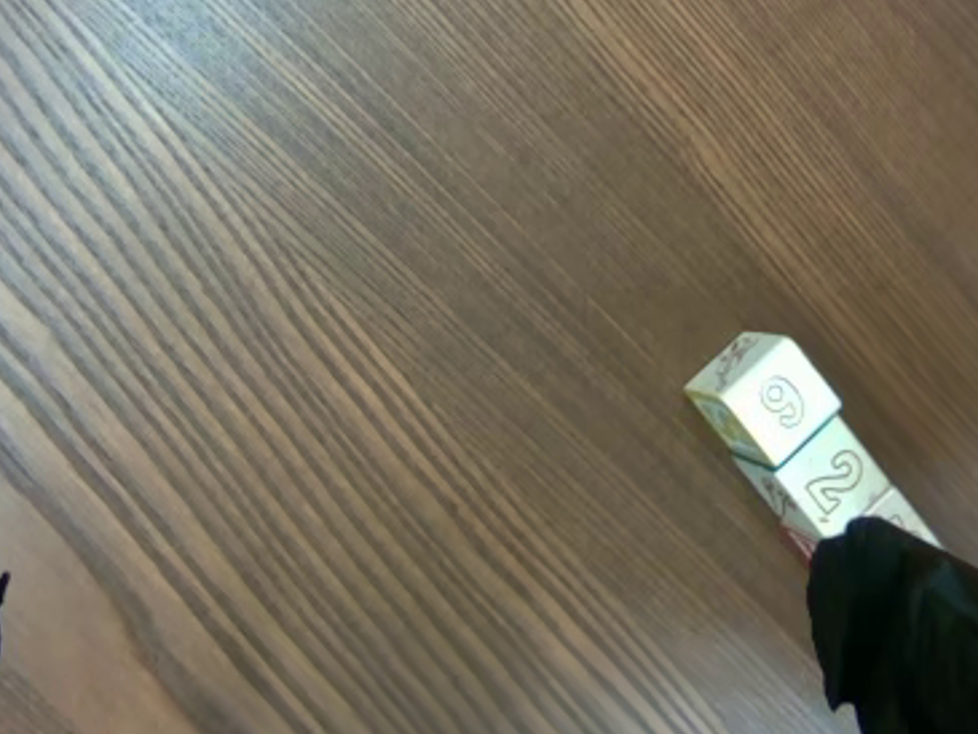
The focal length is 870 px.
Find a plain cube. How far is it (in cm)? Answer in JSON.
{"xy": [764, 395], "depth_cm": 27.1}
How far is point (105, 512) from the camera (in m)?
0.271
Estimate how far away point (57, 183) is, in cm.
26.9
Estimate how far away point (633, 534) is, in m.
0.295
